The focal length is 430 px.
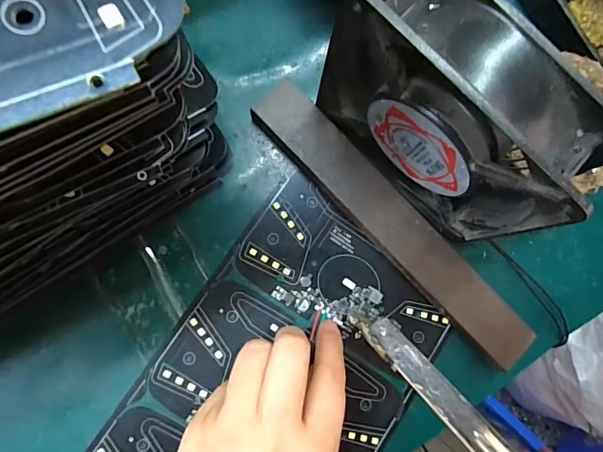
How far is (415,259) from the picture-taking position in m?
0.241

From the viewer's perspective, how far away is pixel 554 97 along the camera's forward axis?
5.85 inches

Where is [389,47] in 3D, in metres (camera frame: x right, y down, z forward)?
(0.034, -0.068, 0.160)

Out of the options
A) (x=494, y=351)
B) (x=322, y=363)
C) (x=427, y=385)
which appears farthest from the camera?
(x=494, y=351)

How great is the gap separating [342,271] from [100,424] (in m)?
0.152

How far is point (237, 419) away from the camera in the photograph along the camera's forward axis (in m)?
0.185

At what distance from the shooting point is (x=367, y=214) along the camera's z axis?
242 millimetres

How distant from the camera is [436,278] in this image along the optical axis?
0.789 feet

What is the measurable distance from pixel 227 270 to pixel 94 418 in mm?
102

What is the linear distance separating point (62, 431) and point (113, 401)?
1.13 inches

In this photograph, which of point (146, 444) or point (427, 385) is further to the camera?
point (146, 444)

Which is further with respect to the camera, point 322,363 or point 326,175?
point 326,175

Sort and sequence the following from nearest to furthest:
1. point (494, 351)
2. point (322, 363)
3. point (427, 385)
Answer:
point (427, 385), point (322, 363), point (494, 351)

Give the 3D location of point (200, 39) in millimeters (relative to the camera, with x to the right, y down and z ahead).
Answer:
(-60, -113, 265)

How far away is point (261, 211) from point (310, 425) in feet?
0.391

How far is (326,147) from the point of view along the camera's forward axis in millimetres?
244

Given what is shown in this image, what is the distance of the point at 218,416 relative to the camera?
189mm

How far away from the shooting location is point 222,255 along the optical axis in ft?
0.826

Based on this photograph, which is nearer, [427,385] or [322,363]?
[427,385]

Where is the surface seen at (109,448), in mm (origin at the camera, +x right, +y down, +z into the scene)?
(-100, 117, 238)

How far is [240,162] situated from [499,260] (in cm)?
17.0

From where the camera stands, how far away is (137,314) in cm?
24.7
